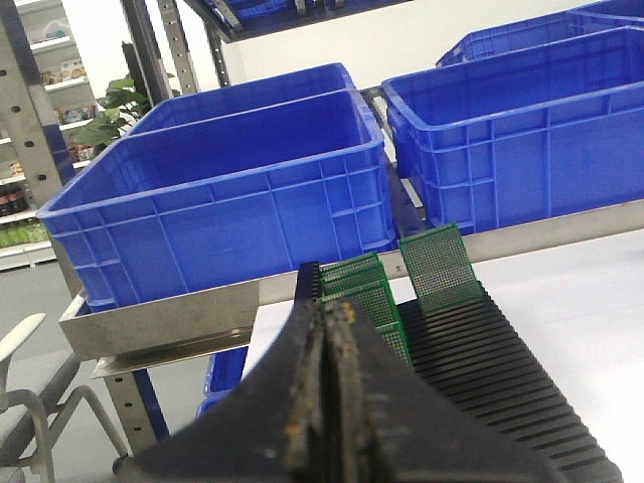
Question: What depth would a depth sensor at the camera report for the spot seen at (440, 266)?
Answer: About 47.3 centimetres.

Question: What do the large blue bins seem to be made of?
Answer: Plastic

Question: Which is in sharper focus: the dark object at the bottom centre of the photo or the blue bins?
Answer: The blue bins

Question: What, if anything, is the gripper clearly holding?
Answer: Nothing that can be clearly seen

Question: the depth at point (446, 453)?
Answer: About 5.5 centimetres.

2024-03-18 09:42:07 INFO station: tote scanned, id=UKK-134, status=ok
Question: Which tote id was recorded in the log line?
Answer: The recorded tote id was UKK-134.

